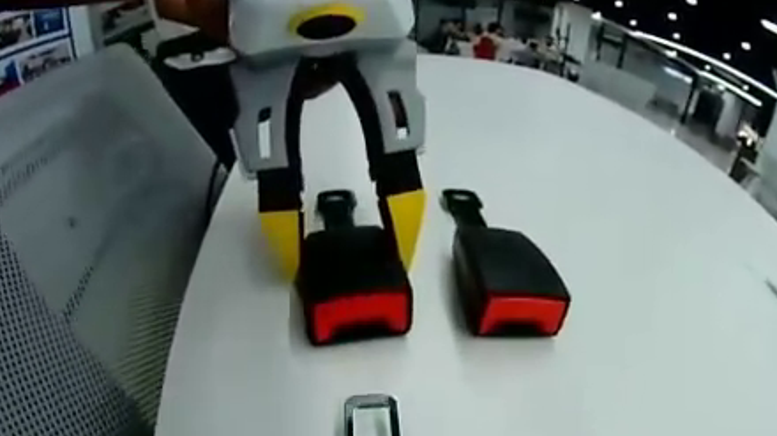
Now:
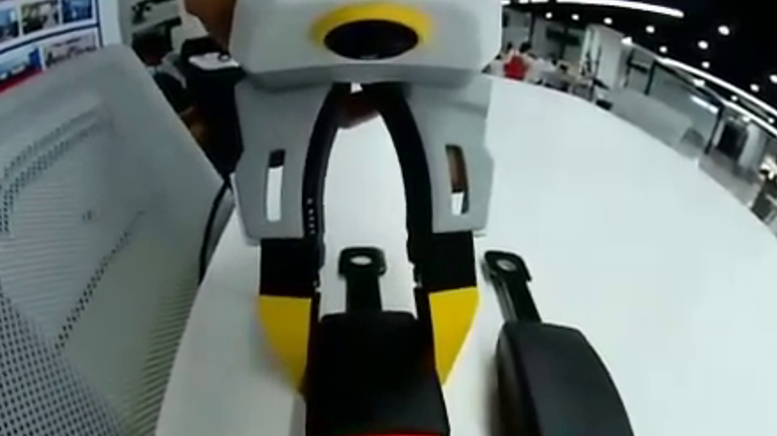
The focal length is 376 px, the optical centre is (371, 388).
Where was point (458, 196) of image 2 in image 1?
[402, 130]
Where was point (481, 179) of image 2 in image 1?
[416, 112]
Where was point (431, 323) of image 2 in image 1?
[392, 219]
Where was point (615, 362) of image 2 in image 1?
[562, 264]
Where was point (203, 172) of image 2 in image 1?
[200, 150]
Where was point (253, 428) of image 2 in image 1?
[256, 322]
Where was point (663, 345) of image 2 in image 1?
[610, 254]
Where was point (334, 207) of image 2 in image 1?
[313, 170]
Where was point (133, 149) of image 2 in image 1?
[140, 130]
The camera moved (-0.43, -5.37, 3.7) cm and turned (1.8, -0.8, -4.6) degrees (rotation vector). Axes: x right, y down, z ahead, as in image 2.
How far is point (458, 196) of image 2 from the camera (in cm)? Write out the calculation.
Match in image 1: (402, 130)
Lens distortion: too large to triangulate
Estimated depth ≈ 13.5 cm
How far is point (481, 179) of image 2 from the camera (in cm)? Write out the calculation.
Match in image 1: (416, 112)
Lens distortion: too large to triangulate
Estimated depth ≈ 12.8 cm
